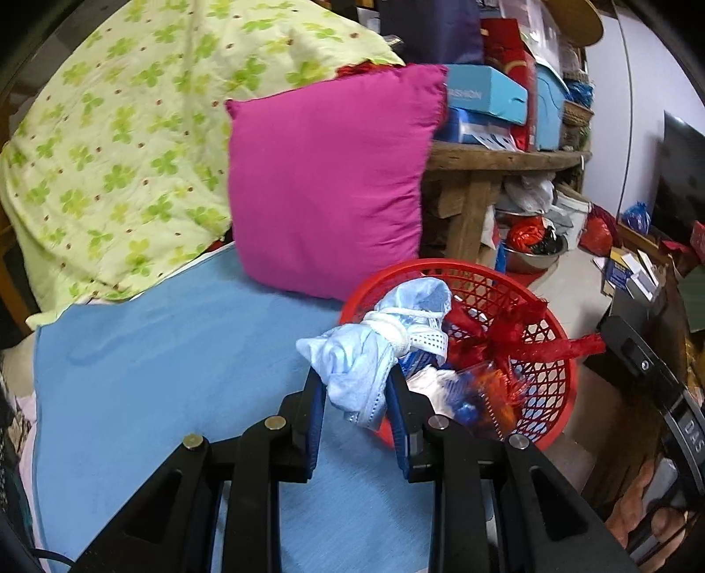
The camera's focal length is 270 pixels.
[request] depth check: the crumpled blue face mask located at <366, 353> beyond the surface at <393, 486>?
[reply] no
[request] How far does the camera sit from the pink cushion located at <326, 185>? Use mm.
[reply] 322 millimetres
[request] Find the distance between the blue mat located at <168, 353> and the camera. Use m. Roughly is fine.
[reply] 0.40 metres
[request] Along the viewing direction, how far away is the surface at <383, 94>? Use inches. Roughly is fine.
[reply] 10 inches
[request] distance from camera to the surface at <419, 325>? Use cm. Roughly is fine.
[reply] 12 centimetres
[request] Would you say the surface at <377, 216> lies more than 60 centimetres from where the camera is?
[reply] no
